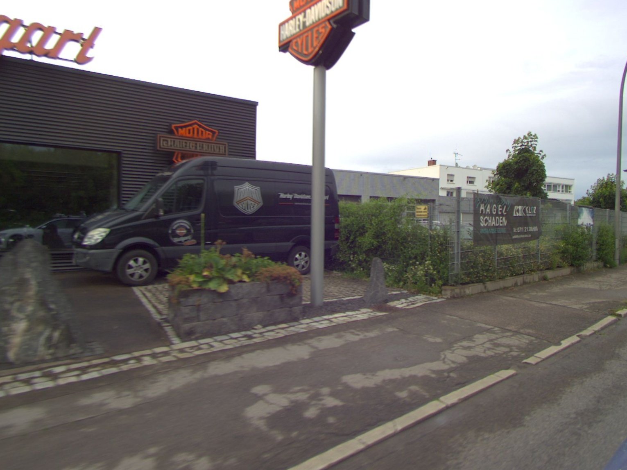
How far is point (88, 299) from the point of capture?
6509 millimetres

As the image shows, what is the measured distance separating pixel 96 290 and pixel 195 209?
7.57ft

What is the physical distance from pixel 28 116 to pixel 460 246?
929 cm

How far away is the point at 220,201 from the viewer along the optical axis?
8.59 meters

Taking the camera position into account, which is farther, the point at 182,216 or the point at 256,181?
the point at 256,181

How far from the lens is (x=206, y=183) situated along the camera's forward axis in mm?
8392

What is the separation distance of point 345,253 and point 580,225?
8.13 m

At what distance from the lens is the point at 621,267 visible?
14.4 m

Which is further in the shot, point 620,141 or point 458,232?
point 620,141

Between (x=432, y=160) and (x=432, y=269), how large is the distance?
2611 inches

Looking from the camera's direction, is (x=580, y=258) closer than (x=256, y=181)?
No

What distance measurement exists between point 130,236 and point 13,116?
370 cm

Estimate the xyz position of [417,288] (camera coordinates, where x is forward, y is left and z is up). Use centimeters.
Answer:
(811, -207, -104)

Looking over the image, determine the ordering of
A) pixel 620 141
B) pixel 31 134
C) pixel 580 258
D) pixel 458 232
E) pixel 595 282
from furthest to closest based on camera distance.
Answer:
pixel 620 141, pixel 580 258, pixel 595 282, pixel 31 134, pixel 458 232

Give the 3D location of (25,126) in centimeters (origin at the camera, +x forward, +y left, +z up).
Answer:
(855, 600, 218)

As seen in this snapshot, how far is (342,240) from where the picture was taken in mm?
10558

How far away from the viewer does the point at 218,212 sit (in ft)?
28.0

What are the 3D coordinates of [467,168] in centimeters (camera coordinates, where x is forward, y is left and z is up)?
(6491, -2494, 1032)

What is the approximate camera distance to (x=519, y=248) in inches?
395

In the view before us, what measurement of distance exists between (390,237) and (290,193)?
2.55m

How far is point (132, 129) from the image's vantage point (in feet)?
31.6

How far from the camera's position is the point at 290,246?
32.3 ft

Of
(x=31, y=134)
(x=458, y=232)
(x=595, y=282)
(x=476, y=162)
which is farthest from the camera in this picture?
(x=476, y=162)
